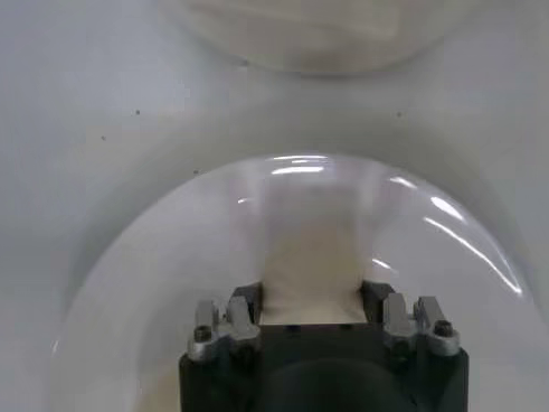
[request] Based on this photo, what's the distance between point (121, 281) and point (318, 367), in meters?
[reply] around 0.152 m
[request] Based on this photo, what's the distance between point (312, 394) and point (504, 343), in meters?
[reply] around 0.182 m
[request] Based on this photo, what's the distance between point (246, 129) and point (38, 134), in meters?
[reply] around 0.146 m
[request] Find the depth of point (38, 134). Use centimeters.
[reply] around 27.1 cm
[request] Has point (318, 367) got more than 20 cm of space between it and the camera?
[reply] no
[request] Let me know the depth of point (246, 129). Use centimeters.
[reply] around 27.0 cm
